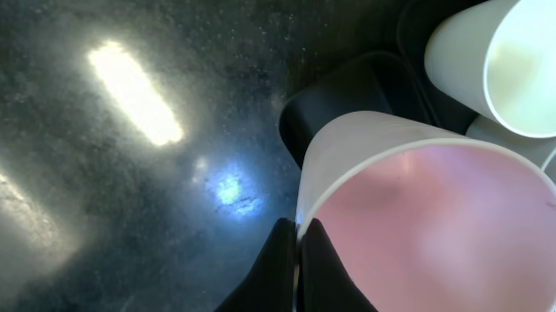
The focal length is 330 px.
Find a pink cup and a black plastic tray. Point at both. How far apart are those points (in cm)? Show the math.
Pink cup: at (442, 213), depth ≈ 14.8 cm
Black plastic tray: at (371, 85), depth ≈ 24.5 cm
Difference across the image ≈ 7.5 cm
Depth difference = 24.5 − 14.8 = 9.7 cm
Total distance = √(difference across the image² + depth difference²) = √(7.5² + 9.7²) = 12.3 cm
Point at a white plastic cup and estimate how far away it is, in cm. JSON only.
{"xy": [519, 62], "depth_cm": 19.2}
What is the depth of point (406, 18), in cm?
23.0
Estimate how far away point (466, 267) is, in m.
0.129
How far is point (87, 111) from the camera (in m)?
0.227
